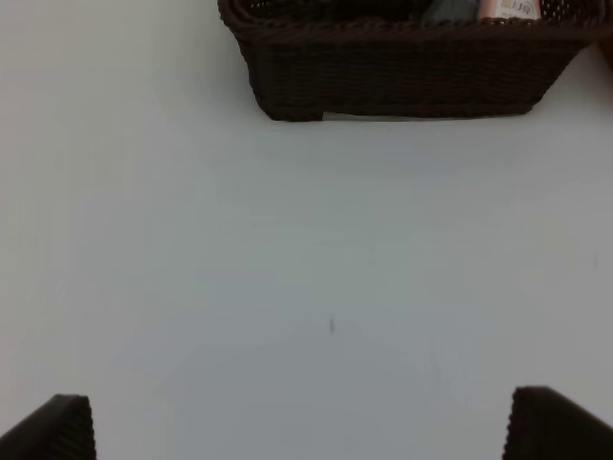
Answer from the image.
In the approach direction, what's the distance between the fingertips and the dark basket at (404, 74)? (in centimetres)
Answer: 39.8cm.
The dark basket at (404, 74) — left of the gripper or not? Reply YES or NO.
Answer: NO.
